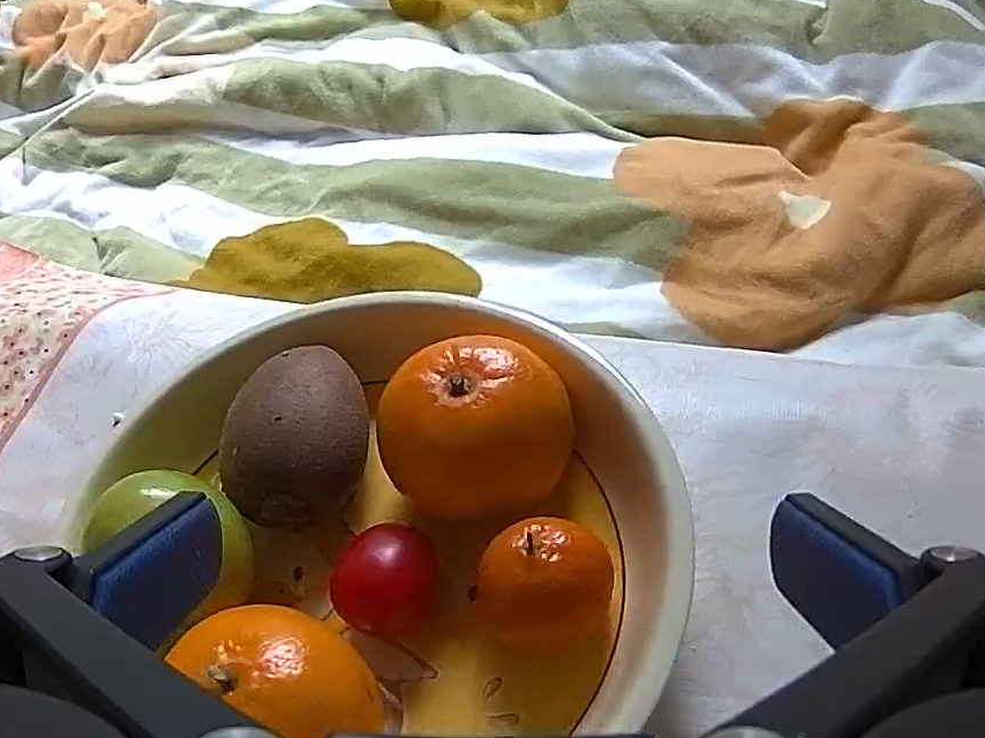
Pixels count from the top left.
Q1. Versus the small orange at <547, 580>, is the small red tomato at <386, 580> further right or further left in the image?
A1. Left.

Q2. Which horizontal direction in the frame leads the small orange at <547, 580> to the big orange at <273, 679>?
A2. Left.

Q3. On screen, relative to the big orange at <273, 679>, is the kiwi up or down?
A3. Up.

